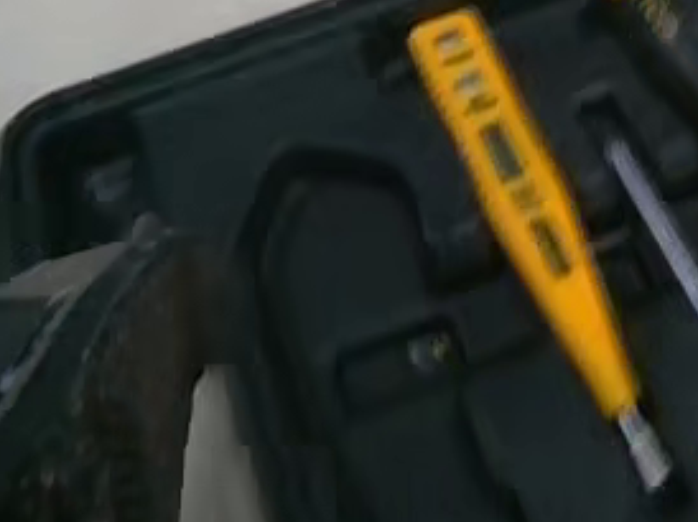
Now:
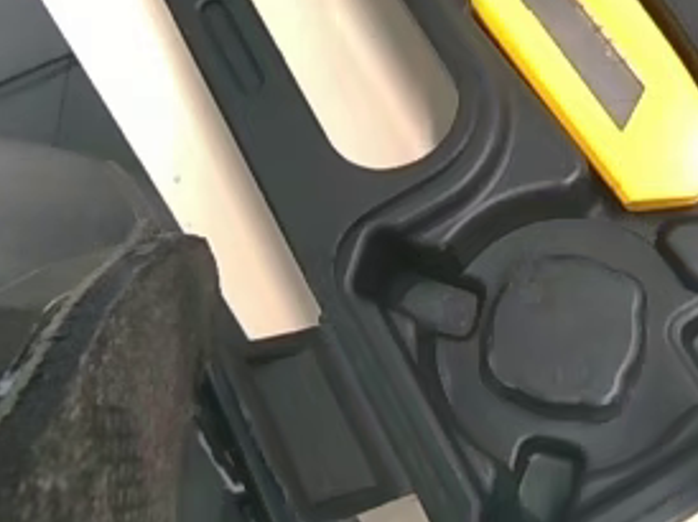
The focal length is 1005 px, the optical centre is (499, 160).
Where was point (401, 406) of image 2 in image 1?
out of view
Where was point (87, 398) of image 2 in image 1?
on the gripper
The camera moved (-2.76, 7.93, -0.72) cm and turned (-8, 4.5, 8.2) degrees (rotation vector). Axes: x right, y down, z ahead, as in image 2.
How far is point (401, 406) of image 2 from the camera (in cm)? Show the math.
Same point in image 1: out of view, so can't triangulate
Depth ≈ 16.7 cm
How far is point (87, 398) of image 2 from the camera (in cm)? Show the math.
Same point in image 1: it moves with the camera, so can't triangulate
Depth ≈ 6.9 cm
